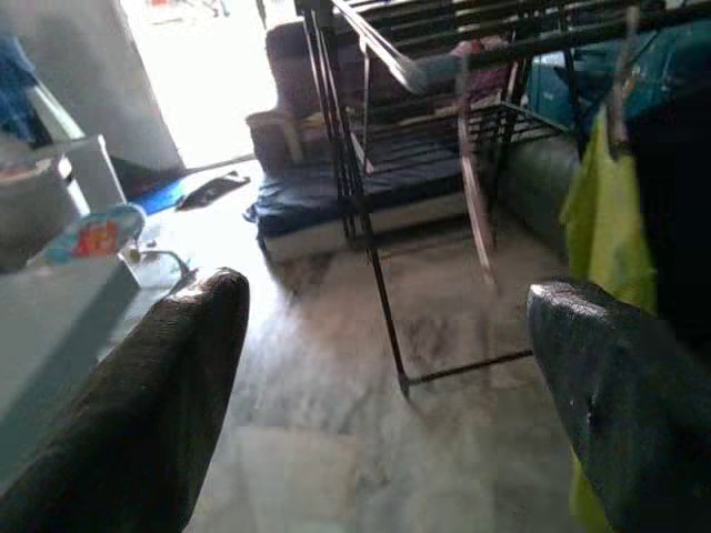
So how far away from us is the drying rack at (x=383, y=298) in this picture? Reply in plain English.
Around 1.086 metres.
